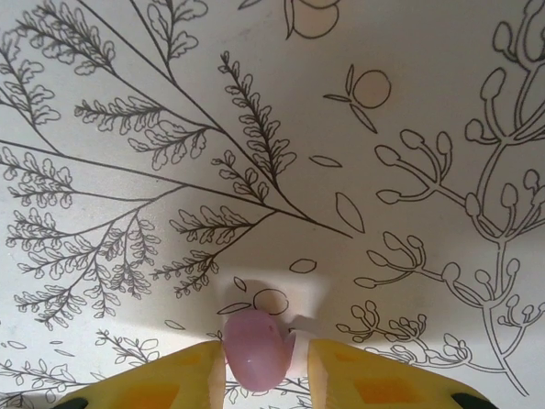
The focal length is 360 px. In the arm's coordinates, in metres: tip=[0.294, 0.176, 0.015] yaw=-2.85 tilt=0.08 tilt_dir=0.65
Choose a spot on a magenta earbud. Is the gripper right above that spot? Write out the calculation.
Magenta earbud: at (257, 347)
Where the gripper would land: (266, 356)
Error right in the picture ~ -0.002 m
Error up in the picture ~ 0.006 m
Picture right, in the arm's axes = (cos(yaw), sin(yaw)) = (cos(-2.85), sin(-2.85)) = (-0.958, -0.287)
Picture up, in the arm's axes = (-sin(yaw), cos(yaw)) = (0.287, -0.958)
Move = error right * picture right + error up * picture up = -0.002 * (-0.958, -0.287) + 0.006 * (0.287, -0.958) = (0.004, -0.005) m
Goal = tip + move = (0.294, 0.176) + (0.004, -0.005) = (0.298, 0.171) m
Distance to move = sqrt(0.004**2 + (-0.005)**2) = 0.006 m
Lined up (within 0.02 m)? 0.006 < 0.02, so yes
